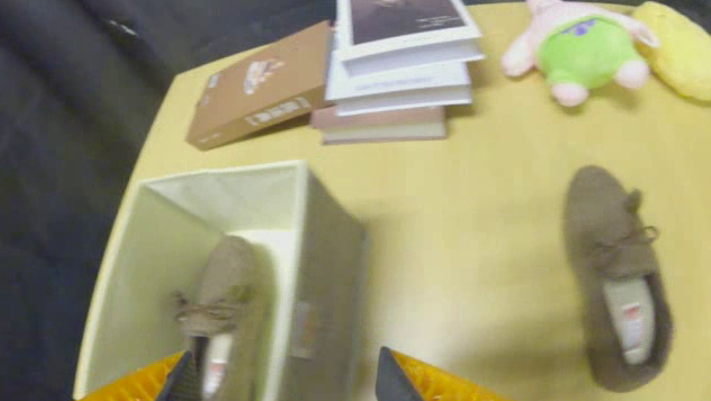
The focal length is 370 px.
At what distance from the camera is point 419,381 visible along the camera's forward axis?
117mm

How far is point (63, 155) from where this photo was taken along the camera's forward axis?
0.618 metres

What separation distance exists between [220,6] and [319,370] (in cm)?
88.5

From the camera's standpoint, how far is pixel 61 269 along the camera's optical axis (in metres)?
0.601

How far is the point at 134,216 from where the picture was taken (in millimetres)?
325

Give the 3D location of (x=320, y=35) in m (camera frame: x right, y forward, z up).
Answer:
(-0.044, 0.515, 0.292)

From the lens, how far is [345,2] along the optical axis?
0.489 metres

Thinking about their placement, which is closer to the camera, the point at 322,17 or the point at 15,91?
the point at 15,91

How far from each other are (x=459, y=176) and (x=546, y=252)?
0.141 meters

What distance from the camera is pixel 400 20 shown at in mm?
421

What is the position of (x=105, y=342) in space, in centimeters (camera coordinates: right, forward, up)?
(-23.0, 26.4, -15.3)

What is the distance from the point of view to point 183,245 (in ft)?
1.282

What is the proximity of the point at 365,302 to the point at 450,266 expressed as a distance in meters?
0.098

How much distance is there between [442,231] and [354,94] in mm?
207

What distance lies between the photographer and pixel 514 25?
526 mm

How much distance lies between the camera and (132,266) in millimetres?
316

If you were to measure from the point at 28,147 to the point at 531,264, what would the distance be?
0.893m

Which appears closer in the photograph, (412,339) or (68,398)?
(412,339)

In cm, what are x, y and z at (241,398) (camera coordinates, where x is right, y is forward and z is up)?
(-10.6, 30.5, -22.7)

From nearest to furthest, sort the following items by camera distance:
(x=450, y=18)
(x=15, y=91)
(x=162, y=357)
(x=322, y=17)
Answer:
(x=162, y=357) → (x=450, y=18) → (x=15, y=91) → (x=322, y=17)

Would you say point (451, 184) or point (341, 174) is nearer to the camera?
point (451, 184)

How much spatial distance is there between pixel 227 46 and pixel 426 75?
0.663 meters

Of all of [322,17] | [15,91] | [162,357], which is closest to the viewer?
[162,357]
